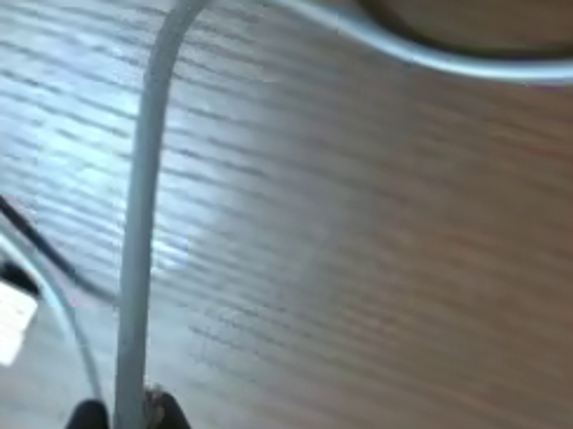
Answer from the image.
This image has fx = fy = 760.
Operator: How far away does the surface at (336, 303) sit from the point where this was shot?
a. 31.1 cm
b. 9.9 cm
c. 17.6 cm
d. 54.9 cm
Robot: c. 17.6 cm
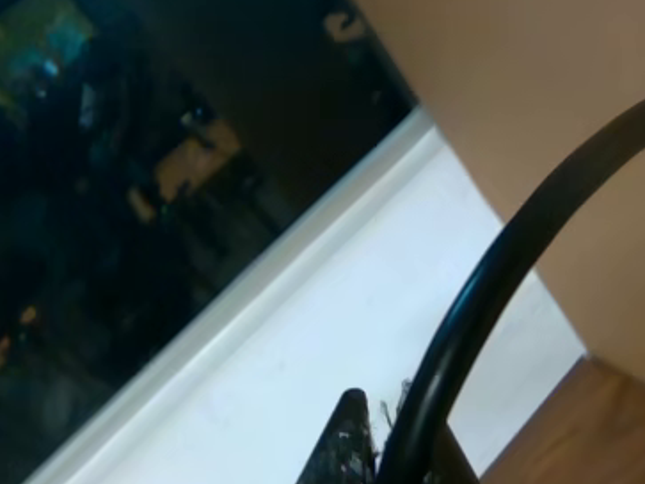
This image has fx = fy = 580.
Operator: How far away does the surface at (25, 15) sit from the point where this was shot?
a. 157.3 cm
b. 96.8 cm
c. 415.5 cm
d. 255.7 cm
Robot: b. 96.8 cm
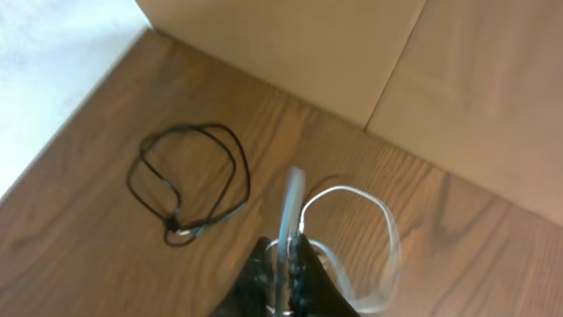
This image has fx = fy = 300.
Operator: How far away does the surface at (359, 200) sit from the point where this was shot?
a. 40.2 cm
b. 18.3 cm
Robot: a. 40.2 cm
